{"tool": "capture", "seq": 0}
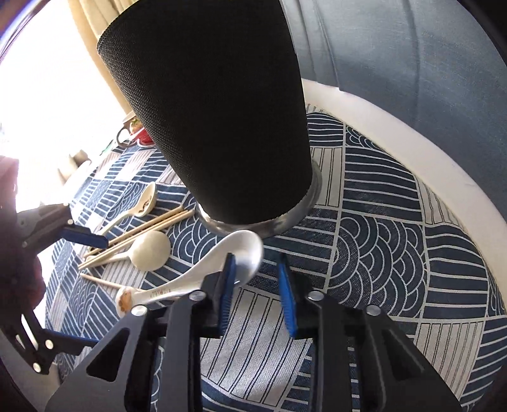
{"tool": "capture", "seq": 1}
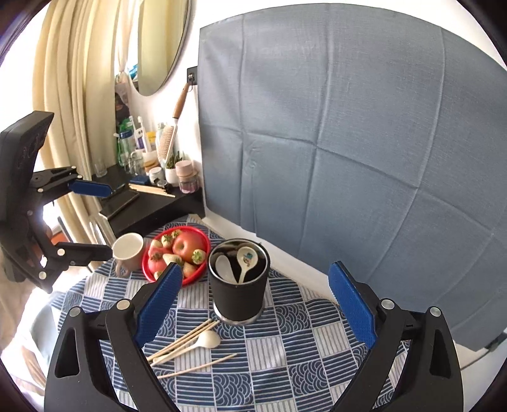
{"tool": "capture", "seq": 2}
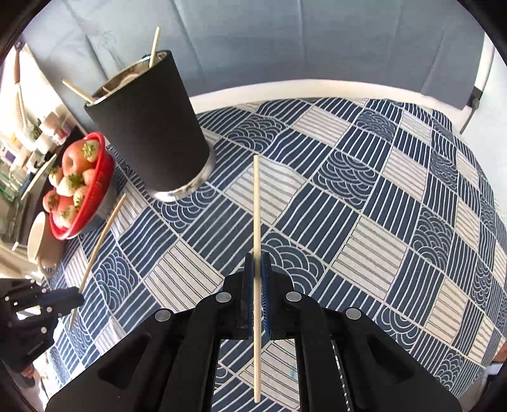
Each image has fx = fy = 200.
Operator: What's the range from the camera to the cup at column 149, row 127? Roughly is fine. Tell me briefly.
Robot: The depth is 152 millimeters.
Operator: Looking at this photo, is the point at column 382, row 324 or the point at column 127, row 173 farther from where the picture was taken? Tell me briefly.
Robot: The point at column 127, row 173 lies farther out.
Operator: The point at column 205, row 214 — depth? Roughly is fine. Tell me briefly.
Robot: It's about 225 millimeters away.
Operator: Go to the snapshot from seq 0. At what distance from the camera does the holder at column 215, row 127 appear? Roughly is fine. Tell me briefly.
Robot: It's 80 millimeters away.
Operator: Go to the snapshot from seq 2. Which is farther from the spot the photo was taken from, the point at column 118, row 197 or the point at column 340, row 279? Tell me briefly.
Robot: My answer is the point at column 118, row 197.
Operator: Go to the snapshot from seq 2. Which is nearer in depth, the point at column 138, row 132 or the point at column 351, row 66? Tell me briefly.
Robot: Going with the point at column 138, row 132.
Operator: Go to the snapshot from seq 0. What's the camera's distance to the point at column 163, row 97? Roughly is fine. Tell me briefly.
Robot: I'd estimate 66 millimeters.
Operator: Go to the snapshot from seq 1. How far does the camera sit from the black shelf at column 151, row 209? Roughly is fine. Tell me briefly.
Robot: Looks like 568 millimeters.
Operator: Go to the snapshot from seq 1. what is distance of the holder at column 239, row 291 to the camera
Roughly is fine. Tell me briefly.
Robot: I'd say 286 millimeters.
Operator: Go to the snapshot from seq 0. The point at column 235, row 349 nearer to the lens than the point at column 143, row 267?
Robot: yes
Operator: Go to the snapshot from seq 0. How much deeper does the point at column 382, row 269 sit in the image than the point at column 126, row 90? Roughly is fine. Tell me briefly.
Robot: Depth difference is 36 millimeters.
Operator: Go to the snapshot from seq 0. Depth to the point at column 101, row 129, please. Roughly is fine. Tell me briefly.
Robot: About 1683 millimeters.
